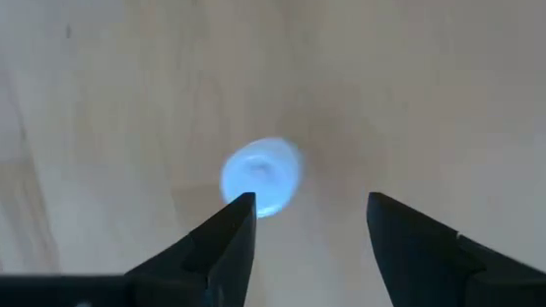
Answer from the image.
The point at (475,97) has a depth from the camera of 17.3 centimetres.
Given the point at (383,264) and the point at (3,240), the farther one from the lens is the point at (3,240).
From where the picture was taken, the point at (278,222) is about 20.1 centimetres away.
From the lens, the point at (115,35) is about 20.3 centimetres away.
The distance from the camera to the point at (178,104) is 20.2 centimetres.
